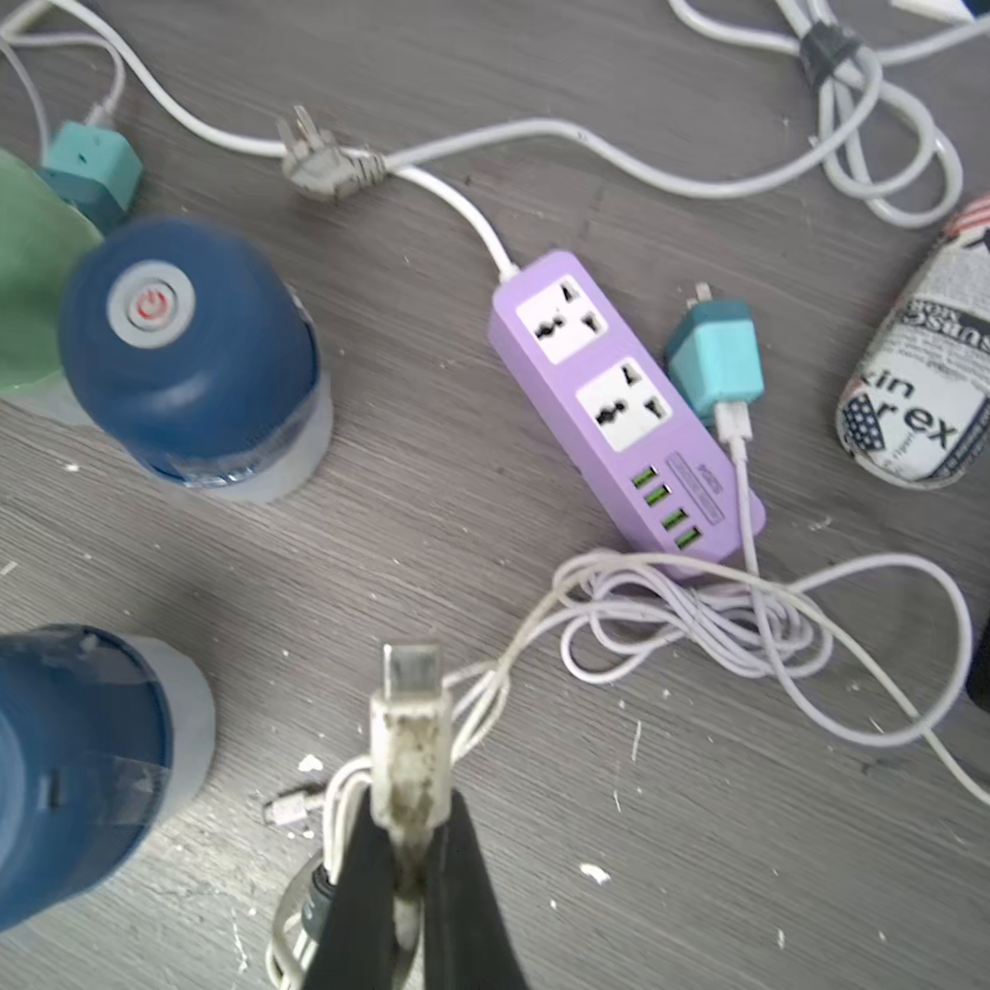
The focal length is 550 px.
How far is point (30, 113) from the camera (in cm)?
34.9
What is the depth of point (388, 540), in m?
0.282
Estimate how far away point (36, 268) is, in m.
0.211
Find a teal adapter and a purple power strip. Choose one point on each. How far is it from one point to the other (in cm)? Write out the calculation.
Teal adapter: at (89, 170), depth ≈ 30.2 cm
Purple power strip: at (656, 469), depth ≈ 25.0 cm
Difference in the image plane ≈ 32.6 cm
Depth difference = 30.2 - 25.0 = 5.2 cm
Total distance = √(difference in the image plane² + depth difference²) = √(32.6² + 5.2²) = 33.0 cm
